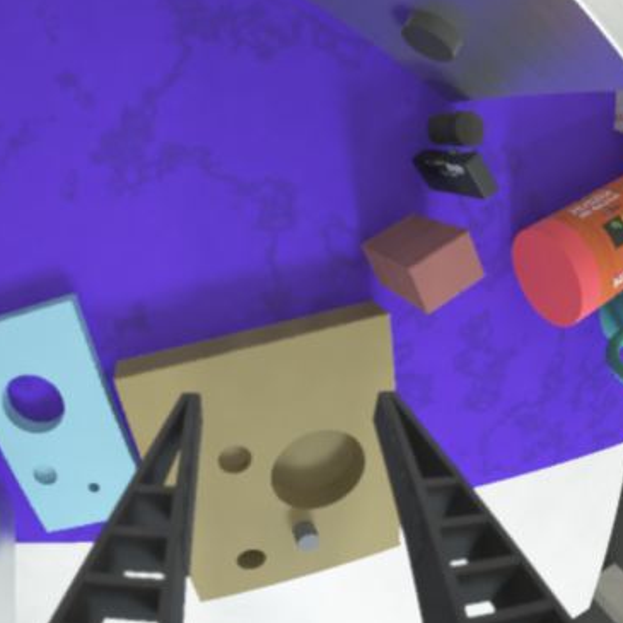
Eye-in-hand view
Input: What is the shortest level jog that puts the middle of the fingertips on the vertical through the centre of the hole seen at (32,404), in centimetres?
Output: 11 cm
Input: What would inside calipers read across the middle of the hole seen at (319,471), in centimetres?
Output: 5 cm
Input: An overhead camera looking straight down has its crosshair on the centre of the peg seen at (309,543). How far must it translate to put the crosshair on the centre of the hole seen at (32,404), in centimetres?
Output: 16 cm
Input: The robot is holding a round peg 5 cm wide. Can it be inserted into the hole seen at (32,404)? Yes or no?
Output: no
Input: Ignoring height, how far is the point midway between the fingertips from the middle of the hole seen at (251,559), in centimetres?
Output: 16 cm
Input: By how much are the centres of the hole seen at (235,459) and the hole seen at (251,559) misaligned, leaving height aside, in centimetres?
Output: 8 cm
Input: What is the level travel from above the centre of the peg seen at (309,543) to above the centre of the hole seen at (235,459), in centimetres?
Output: 7 cm
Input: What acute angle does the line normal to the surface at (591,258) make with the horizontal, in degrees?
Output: 63°
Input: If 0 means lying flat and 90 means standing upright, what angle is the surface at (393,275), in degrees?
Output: 90°
